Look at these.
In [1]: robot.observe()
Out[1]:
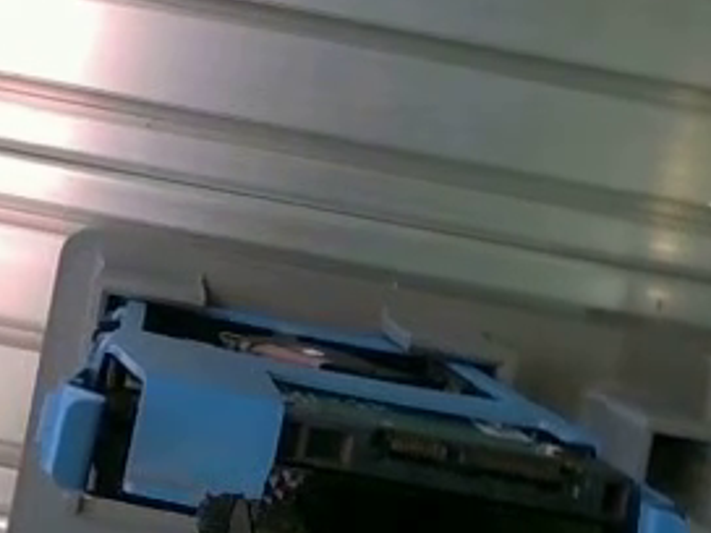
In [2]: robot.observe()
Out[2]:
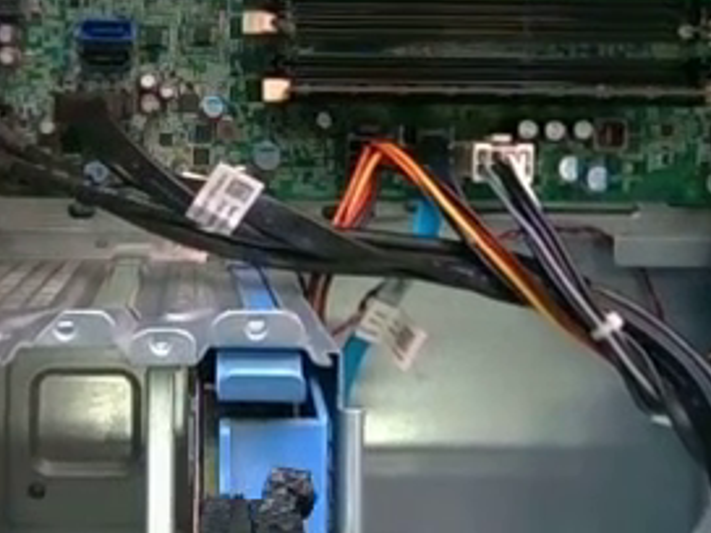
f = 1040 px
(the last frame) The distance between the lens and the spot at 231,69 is 326 mm.
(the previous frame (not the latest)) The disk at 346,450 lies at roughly 198 mm from the camera.
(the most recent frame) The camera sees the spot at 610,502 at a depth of 386 mm.
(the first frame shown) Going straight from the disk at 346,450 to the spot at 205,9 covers 187 mm.
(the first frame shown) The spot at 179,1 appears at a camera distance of 333 mm.
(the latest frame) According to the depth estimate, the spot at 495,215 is 329 mm from the camera.
